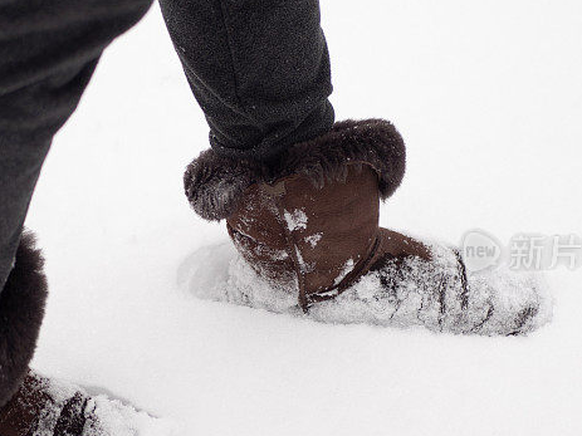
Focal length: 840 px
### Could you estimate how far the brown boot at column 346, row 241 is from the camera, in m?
0.699 m

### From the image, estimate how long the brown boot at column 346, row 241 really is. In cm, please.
33.2 cm

